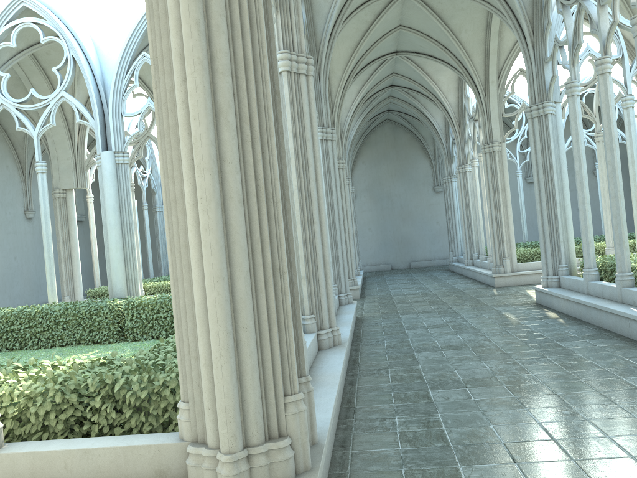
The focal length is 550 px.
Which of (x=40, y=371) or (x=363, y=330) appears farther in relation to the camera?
(x=363, y=330)

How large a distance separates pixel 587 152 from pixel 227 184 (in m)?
28.7

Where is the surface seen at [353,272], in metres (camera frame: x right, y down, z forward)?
(1.01, 0.98, 16.20)

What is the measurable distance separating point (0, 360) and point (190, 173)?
9056mm

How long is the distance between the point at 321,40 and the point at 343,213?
230 inches

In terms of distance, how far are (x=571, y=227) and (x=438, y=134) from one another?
43.9 ft

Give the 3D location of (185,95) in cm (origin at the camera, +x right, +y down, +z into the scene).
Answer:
(-74, -80, 306)

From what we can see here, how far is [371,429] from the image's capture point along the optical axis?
190 inches

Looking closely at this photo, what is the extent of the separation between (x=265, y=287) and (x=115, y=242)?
9.54m

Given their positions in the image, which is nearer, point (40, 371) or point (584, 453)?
point (584, 453)

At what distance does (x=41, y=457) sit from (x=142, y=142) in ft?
48.3

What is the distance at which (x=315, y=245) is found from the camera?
22.8 ft

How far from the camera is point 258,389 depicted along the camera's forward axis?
3.07 meters

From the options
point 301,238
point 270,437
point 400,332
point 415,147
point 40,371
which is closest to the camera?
point 270,437

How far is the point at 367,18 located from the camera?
47.8 feet

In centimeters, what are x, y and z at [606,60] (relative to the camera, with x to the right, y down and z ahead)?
(430, -267, 825)

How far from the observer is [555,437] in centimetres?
427

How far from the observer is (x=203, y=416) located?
10.4 ft

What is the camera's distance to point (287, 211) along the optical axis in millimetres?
3631

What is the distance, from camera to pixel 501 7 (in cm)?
1136

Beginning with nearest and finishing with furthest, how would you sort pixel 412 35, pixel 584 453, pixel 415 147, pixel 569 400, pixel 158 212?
pixel 584 453, pixel 569 400, pixel 412 35, pixel 158 212, pixel 415 147

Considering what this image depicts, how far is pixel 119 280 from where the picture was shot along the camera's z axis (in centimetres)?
1179

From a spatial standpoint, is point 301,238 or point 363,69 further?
point 363,69
